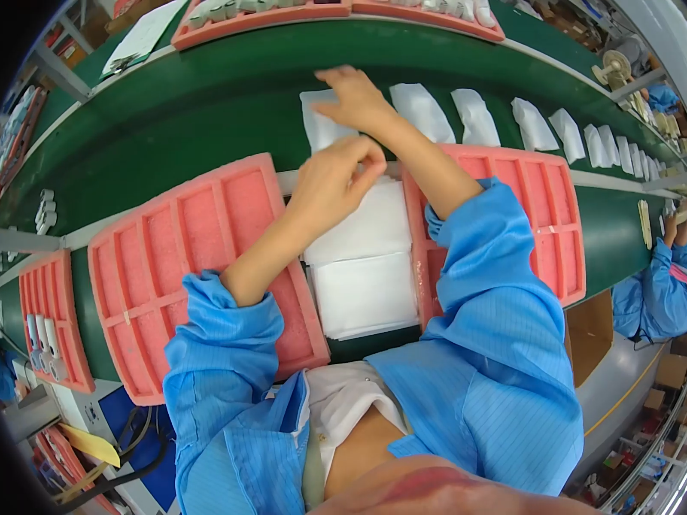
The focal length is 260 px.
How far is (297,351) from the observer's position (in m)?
0.37

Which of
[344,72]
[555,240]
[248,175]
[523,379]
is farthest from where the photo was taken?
[555,240]

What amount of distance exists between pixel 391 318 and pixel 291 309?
152mm

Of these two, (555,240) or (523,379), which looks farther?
(555,240)

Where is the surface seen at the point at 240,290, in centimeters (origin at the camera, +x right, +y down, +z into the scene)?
(-11.7, 3.7, 28.0)

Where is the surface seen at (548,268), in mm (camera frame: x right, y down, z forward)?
(411, 22, 413)

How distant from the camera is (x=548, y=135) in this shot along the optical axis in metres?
0.42

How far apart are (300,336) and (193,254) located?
0.21 meters

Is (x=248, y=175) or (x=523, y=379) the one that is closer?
(x=523, y=379)

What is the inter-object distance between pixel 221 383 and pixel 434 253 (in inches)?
13.57

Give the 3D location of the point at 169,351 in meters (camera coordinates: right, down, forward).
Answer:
(-0.220, 0.114, 0.258)

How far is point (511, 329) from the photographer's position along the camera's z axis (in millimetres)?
204

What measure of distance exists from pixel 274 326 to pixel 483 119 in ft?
1.68

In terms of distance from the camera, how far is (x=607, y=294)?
27.51 inches

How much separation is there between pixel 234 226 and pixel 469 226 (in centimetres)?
32.7

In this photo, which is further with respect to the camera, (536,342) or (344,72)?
(344,72)

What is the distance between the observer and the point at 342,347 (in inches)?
15.68

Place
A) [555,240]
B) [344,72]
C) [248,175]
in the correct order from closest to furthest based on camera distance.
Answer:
1. [344,72]
2. [248,175]
3. [555,240]

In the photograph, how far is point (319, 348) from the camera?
360mm

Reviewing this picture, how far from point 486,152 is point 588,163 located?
0.46m

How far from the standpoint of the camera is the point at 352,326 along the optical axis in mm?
393

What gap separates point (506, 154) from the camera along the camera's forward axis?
407 millimetres

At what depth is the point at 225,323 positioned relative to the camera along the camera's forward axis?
274 mm
